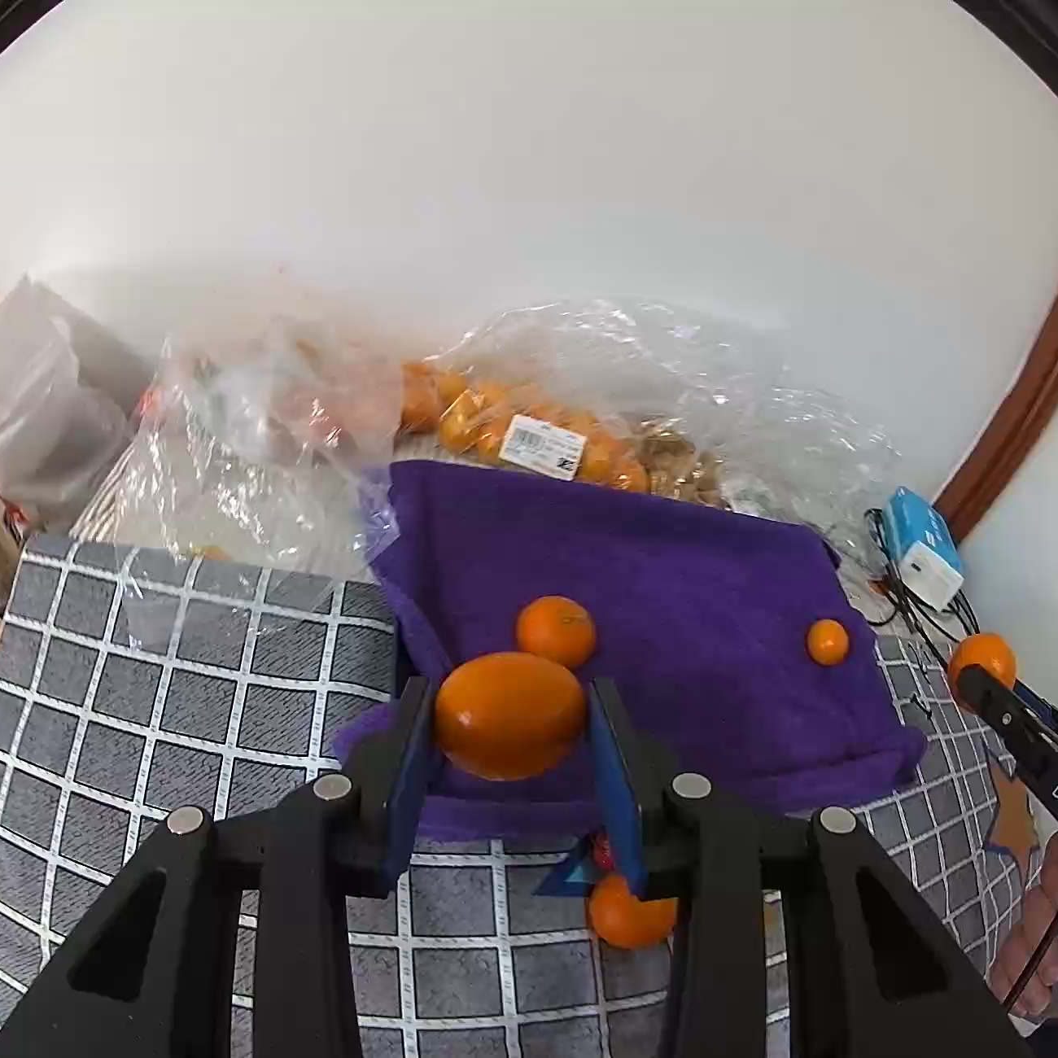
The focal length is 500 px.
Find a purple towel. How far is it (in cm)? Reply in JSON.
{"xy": [705, 604], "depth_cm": 32.6}
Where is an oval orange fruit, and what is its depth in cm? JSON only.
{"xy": [510, 714], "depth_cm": 10.4}
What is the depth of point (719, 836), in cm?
6.3
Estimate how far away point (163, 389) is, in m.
0.245
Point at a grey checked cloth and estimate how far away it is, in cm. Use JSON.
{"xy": [99, 729], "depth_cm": 17.4}
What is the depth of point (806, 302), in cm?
36.7
